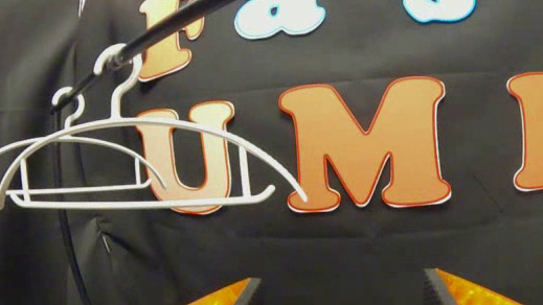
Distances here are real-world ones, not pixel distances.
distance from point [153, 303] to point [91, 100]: 78cm.
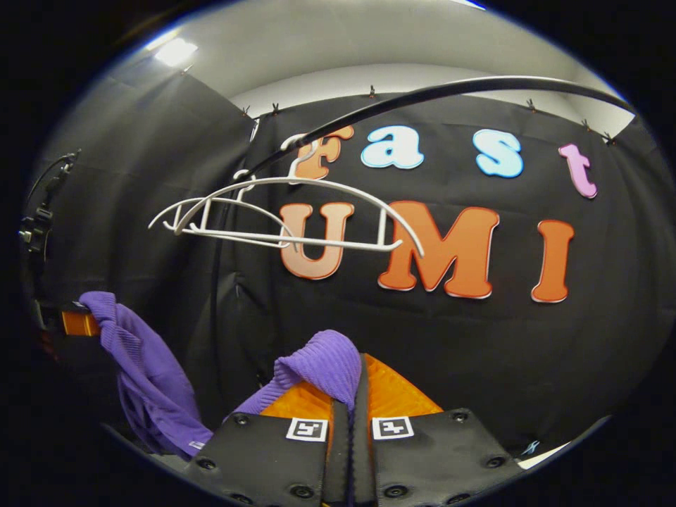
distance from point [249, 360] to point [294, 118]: 148cm.
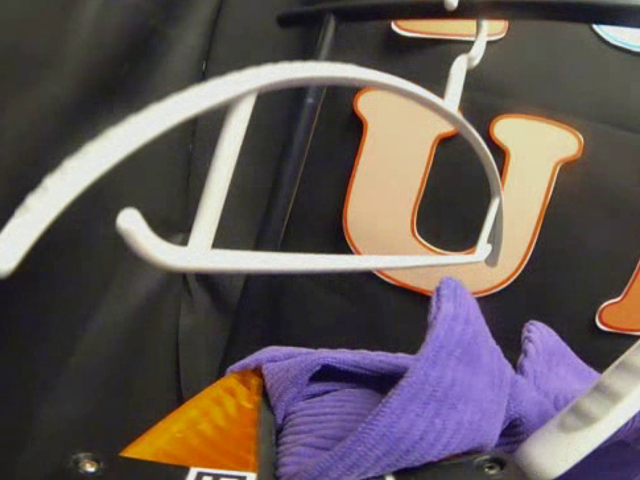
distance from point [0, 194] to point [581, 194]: 67cm.
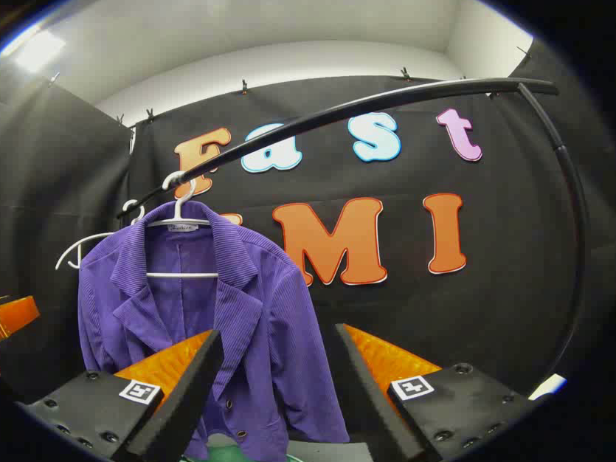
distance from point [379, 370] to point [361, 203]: 75cm.
